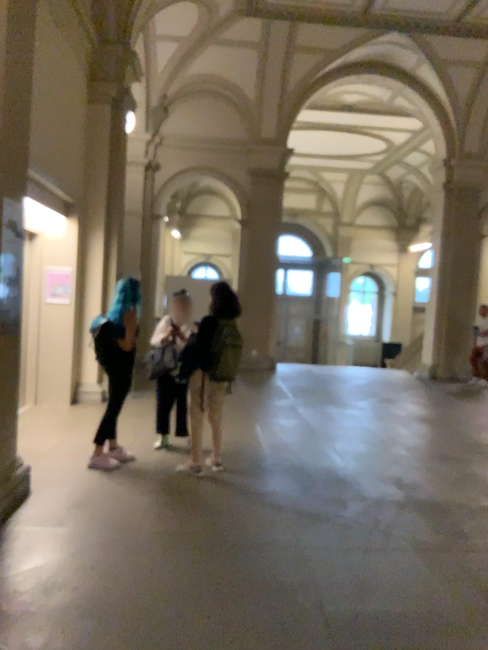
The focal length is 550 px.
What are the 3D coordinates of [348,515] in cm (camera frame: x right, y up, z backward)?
(74, -139, -397)

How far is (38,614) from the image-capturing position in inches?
99.9

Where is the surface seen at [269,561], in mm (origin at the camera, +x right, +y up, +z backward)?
(143, -1398, -3232)

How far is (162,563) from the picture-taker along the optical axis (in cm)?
312

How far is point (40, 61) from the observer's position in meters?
4.87

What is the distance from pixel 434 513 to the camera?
409cm

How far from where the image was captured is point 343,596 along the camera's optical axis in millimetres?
2883

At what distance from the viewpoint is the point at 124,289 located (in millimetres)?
4820

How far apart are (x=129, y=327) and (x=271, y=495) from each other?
182cm

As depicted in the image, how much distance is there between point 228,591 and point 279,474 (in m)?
1.94

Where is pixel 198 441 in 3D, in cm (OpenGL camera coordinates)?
(-41, -105, -485)

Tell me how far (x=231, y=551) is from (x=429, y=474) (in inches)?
93.1

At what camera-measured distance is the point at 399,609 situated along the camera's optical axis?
279cm

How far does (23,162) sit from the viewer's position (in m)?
3.65

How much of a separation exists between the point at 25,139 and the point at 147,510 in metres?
2.66

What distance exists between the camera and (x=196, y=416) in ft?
15.8

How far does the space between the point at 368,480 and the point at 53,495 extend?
256cm
